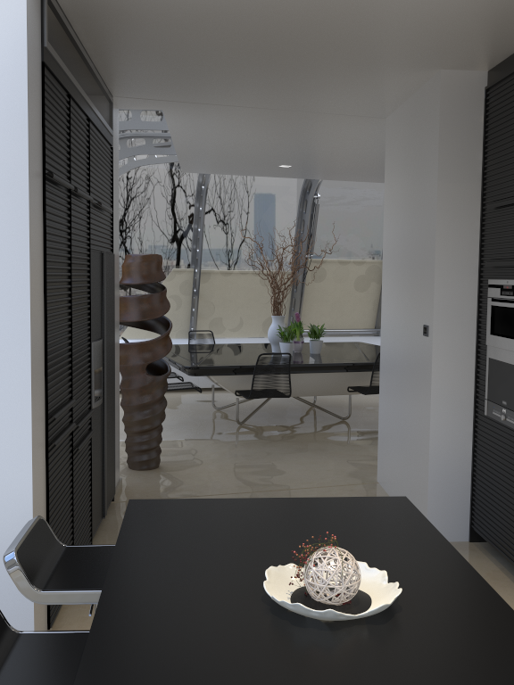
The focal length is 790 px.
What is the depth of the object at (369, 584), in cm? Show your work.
Endpoints: (267, 594), (401, 589)
Physical span ≈ 33.4 cm
Span in pixels = √((401 - 267)² + (594 - 589)²) = 134 px
Distance from the camera = focal length · physical span / span in pixels = 790 · 33.4 / 134 = 196.9 cm
